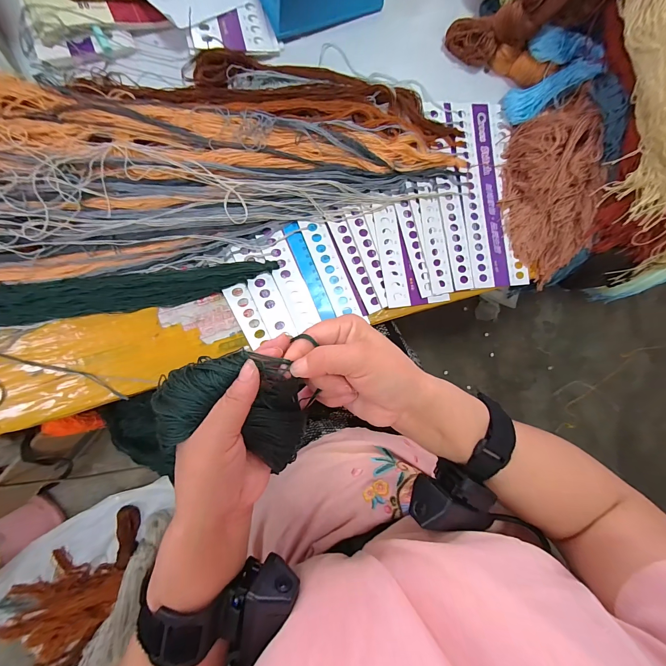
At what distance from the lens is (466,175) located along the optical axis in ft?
1.289

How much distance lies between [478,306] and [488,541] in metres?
0.906

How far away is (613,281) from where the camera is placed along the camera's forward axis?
0.416m

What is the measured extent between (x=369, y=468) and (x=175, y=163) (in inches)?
14.80

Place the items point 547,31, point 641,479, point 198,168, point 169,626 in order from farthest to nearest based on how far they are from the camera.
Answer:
point 641,479
point 547,31
point 198,168
point 169,626

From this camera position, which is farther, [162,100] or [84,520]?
[84,520]

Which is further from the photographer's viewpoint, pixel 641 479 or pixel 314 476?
pixel 641 479

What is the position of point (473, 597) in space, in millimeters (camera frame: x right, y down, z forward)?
(78, 147, 172)

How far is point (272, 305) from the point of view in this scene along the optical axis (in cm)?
35.7

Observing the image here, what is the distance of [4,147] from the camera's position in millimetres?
295

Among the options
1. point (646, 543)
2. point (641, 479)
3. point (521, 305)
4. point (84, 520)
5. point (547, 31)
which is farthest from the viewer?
point (641, 479)

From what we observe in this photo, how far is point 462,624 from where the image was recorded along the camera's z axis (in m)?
0.166

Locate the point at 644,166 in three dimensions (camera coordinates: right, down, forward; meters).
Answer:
(0.318, -0.170, 0.316)

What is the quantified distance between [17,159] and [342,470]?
0.444 meters

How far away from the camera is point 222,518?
0.193 m

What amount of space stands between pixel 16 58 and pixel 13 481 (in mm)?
602

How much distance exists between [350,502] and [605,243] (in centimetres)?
41.3

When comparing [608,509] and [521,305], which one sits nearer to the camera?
[608,509]

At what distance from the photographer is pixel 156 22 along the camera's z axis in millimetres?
339

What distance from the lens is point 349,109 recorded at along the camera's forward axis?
0.361 meters

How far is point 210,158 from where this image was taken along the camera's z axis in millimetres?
327

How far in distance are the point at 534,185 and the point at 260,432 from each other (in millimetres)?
421

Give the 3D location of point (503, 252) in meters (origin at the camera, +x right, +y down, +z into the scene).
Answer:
(0.221, -0.104, 0.402)
